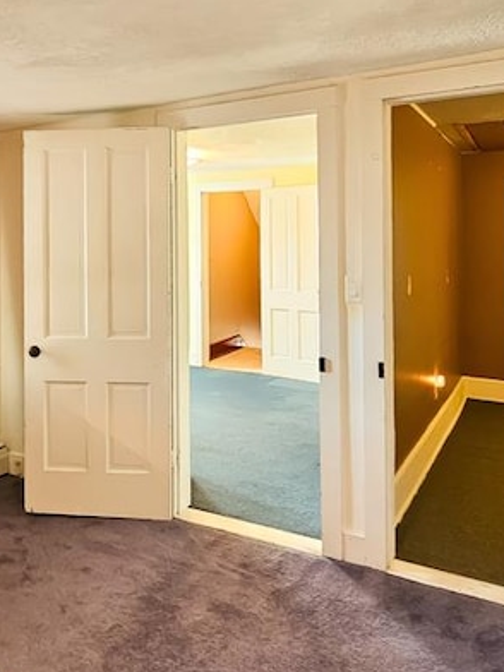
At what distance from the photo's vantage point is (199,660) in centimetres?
235

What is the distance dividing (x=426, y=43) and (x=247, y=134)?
7.31 ft

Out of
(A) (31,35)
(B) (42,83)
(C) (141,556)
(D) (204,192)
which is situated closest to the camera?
(A) (31,35)

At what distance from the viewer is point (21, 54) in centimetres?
209

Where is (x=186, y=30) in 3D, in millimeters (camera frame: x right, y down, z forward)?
(-227, -1055, 1955)

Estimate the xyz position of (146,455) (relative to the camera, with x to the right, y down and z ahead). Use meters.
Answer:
(-0.58, 0.61, 3.35)

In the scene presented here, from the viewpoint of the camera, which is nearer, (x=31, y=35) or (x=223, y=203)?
(x=31, y=35)

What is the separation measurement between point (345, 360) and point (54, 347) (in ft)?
5.08

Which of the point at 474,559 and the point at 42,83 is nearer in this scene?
the point at 42,83

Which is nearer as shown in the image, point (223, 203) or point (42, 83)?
point (42, 83)

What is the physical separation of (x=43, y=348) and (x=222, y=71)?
5.80ft

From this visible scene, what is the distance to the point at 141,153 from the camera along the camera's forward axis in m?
3.12

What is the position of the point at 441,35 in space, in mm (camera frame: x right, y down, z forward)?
(676, -1098, 2176)

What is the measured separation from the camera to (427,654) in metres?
2.48

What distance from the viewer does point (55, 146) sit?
311 centimetres

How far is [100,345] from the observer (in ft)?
10.7

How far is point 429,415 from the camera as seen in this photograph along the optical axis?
14.9ft

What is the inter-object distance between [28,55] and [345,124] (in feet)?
4.71

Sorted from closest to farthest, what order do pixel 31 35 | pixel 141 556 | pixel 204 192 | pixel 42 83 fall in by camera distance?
1. pixel 31 35
2. pixel 42 83
3. pixel 141 556
4. pixel 204 192

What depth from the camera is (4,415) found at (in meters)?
3.95

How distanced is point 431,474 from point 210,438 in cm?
158

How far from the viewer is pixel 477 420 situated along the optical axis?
5443 mm

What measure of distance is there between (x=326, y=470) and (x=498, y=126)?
127 inches
